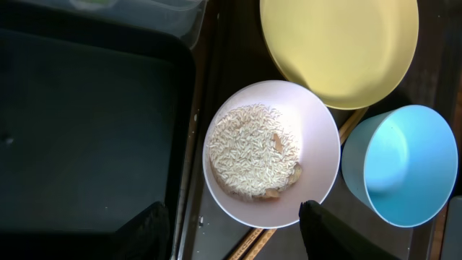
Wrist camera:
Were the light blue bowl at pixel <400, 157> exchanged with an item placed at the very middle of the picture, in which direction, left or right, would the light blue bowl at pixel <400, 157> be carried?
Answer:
left
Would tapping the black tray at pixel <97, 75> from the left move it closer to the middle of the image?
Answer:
yes
